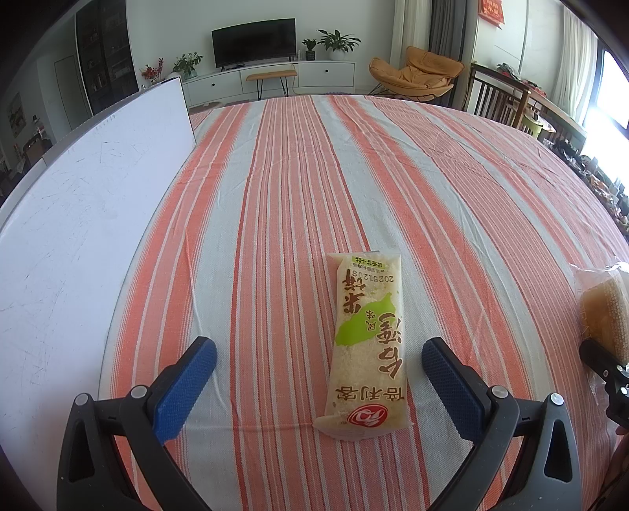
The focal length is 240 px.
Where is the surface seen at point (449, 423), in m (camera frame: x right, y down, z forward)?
(0.063, 0.073, 0.086)

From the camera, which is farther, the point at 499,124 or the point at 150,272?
the point at 499,124

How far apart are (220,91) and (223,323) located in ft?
8.941

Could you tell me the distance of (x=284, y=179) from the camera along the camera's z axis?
0.637ft

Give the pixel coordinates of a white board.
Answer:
(78, 220)

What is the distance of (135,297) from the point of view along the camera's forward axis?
0.126m

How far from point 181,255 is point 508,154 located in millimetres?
472

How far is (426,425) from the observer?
8.7cm

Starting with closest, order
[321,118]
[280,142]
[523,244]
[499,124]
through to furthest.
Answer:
[523,244], [280,142], [321,118], [499,124]

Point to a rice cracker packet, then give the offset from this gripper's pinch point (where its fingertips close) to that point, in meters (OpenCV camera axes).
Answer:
(367, 345), offset (0.021, -0.003, -0.034)

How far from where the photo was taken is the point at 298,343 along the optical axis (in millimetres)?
114

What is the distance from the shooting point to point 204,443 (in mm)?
81

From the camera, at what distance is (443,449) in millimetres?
79

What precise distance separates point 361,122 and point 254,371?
1.050 feet

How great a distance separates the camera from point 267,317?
4.79 inches

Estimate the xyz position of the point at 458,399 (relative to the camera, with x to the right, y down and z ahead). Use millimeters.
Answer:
(51, 47, 68)

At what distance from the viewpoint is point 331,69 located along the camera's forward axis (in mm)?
1842

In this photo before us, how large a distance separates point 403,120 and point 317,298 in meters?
0.333

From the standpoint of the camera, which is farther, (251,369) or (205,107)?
(205,107)
